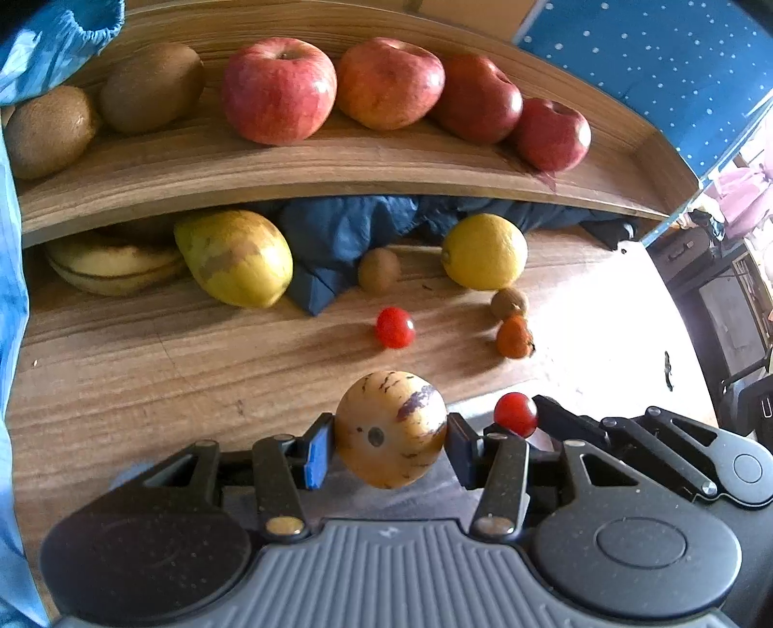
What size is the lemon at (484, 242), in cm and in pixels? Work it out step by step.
True size ≈ 5.2 cm
Edges: (484, 213), (484, 290)
Apparent size = 290 - 213 = 77 px
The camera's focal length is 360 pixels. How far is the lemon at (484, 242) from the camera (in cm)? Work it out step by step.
Depth = focal length × true size / apparent size = 360 × 5.2 / 77 = 24.3 cm
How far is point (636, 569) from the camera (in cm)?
4.1
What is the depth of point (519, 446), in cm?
9.4
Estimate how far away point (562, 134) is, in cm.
21.0
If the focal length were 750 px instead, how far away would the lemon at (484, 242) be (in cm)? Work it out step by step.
Depth = focal length × true size / apparent size = 750 × 5.2 / 77 = 50.6 cm
